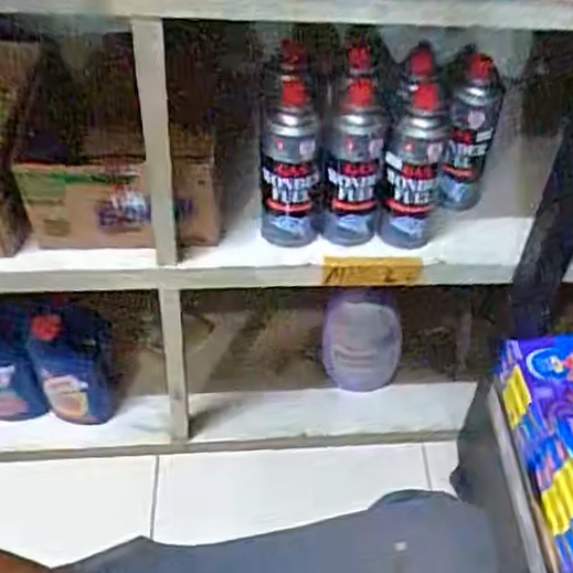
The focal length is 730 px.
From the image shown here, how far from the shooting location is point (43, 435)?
1.10 m

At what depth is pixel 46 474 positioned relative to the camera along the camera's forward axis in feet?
3.65

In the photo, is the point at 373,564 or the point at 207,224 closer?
the point at 373,564

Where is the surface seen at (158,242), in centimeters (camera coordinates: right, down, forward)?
(-13.9, -4.9, 83.5)

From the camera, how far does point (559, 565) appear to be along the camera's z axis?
73.7 cm

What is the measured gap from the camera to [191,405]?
1.14 m

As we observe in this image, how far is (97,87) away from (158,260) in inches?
7.85

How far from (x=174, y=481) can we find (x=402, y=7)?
789mm

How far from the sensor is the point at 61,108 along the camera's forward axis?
0.78 meters

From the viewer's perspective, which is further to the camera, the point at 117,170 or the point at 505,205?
the point at 505,205

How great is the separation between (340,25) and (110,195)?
12.30 inches

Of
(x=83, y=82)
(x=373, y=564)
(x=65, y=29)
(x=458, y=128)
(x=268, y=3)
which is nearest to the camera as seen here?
(x=373, y=564)

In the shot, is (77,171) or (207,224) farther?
(207,224)

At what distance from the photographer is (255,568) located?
18.72 inches

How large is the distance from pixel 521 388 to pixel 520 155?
0.31 m

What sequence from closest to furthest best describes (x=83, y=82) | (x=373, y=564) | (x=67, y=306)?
1. (x=373, y=564)
2. (x=83, y=82)
3. (x=67, y=306)

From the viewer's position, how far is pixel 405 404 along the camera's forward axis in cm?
112.1

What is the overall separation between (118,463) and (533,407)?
62.5 cm

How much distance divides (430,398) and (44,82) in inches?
27.42

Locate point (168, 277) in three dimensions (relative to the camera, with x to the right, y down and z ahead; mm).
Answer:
(-129, -10, 836)

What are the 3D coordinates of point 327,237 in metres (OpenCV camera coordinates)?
(0.048, -0.056, 0.840)

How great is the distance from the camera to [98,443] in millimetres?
1108

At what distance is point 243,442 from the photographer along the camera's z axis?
1106 millimetres
